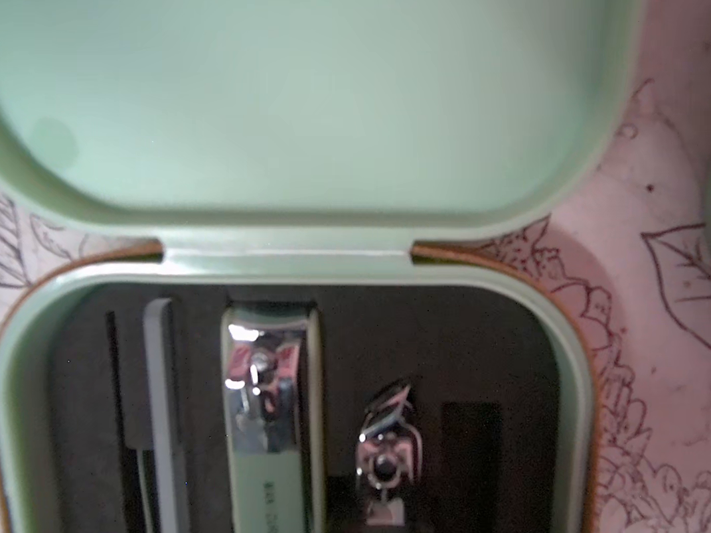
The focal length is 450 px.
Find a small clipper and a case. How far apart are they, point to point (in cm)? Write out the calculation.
Small clipper: at (269, 336), depth ≈ 8.3 cm
Case: at (309, 78), depth ≈ 7.2 cm
Difference across the image ≈ 4.1 cm
Depth difference = 8.3 - 7.2 = 1.1 cm
Distance = √(difference across the image² + depth difference²) = √(4.1² + 1.1²) = 4.2 cm
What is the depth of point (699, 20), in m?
0.086
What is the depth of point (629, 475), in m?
0.104
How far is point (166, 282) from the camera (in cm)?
7.9
